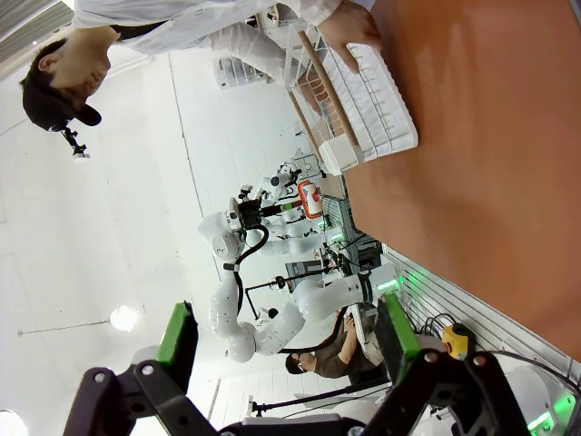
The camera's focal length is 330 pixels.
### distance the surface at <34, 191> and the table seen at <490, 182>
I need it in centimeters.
Somewhere around 441.6 cm.

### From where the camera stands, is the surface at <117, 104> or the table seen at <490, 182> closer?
The table seen at <490, 182> is nearer.

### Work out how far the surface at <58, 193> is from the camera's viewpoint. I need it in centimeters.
The camera is 325.7 cm from the surface at <58, 193>.

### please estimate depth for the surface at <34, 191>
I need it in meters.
The camera is 3.136 m from the surface at <34, 191>.

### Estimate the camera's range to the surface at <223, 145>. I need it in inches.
I'd estimate 142.8 in.

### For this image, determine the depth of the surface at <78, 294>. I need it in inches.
The camera is 134.2 in from the surface at <78, 294>.

